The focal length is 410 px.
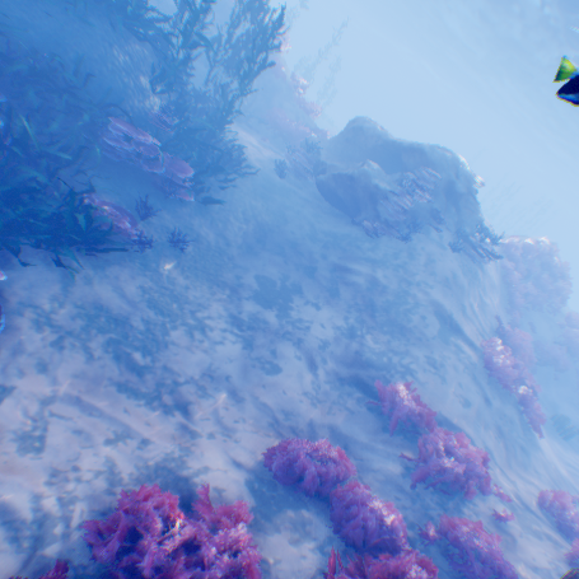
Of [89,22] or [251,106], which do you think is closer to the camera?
[89,22]

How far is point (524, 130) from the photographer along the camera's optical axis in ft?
157

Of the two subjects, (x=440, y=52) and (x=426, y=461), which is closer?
(x=426, y=461)

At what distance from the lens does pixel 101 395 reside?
7.11 m

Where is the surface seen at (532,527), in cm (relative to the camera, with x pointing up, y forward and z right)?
(-485, 775, 495)

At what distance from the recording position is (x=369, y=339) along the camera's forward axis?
10835mm

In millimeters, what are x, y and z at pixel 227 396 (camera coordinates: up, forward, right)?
(-2166, 8230, -1222)

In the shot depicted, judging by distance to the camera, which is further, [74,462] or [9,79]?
[9,79]

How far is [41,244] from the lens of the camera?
25.3ft

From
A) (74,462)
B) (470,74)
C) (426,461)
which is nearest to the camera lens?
(74,462)

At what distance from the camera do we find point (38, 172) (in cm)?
820

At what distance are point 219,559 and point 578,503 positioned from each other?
11908 millimetres

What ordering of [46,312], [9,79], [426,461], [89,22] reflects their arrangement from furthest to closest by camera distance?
[89,22]
[9,79]
[426,461]
[46,312]

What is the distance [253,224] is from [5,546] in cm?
898

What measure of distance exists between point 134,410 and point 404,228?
10224mm

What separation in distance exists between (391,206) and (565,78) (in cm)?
1128

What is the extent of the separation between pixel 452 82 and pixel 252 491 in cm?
6230

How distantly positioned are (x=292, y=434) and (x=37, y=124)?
8320mm

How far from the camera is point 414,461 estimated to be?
8.33 metres

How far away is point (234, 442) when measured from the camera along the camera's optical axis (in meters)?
7.39

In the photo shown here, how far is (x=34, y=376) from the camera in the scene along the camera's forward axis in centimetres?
664

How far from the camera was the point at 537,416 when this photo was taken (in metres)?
11.8

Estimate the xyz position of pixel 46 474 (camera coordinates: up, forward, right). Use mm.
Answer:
(-2510, 5685, -3260)
